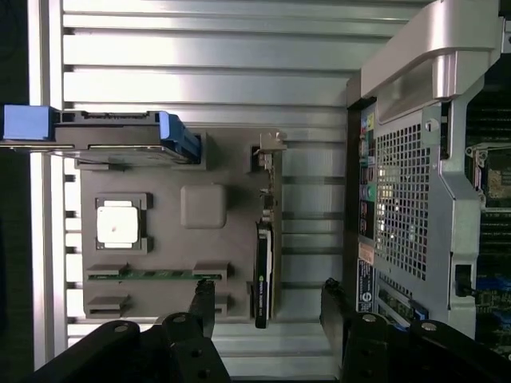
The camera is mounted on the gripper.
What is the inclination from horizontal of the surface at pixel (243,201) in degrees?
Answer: 2 deg
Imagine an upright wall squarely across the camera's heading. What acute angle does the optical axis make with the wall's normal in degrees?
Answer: 88 deg
